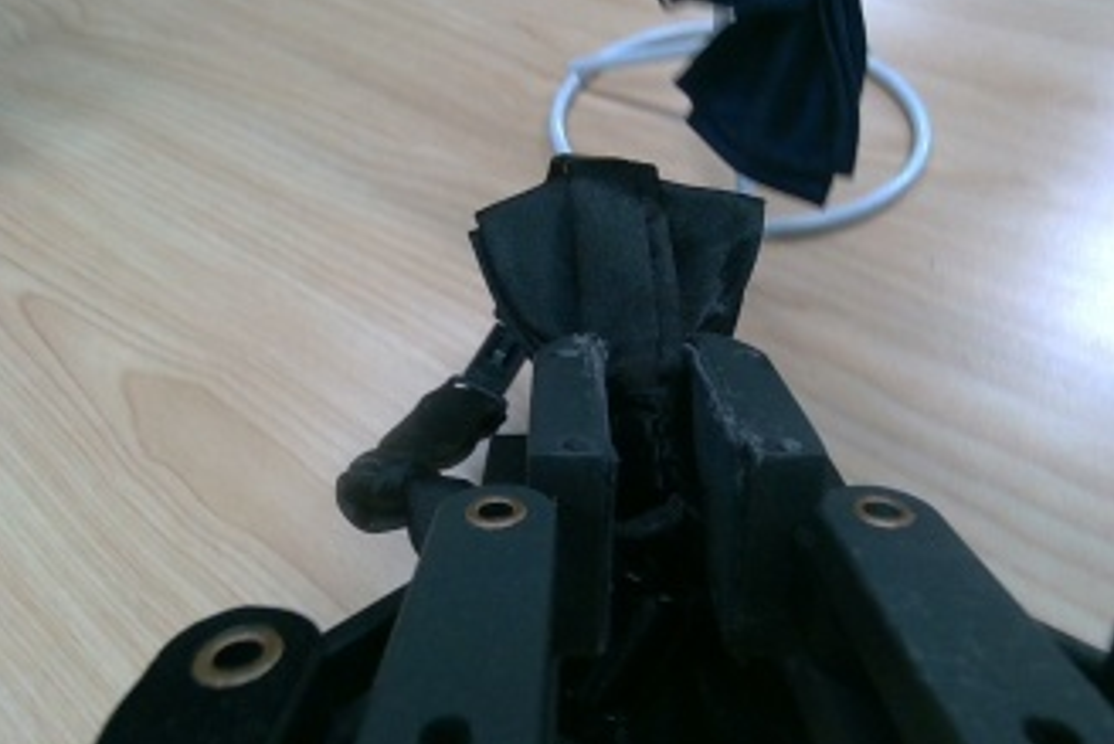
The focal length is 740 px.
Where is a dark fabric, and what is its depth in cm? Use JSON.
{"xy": [769, 83], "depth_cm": 16.4}
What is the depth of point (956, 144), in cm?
25.9
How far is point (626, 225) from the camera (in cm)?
12.0
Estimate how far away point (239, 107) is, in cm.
30.2
